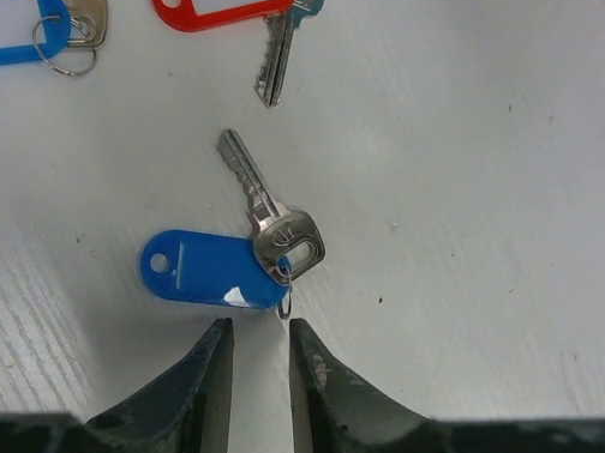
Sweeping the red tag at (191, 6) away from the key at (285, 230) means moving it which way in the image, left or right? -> left
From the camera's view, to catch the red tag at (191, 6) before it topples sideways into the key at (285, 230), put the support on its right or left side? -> right
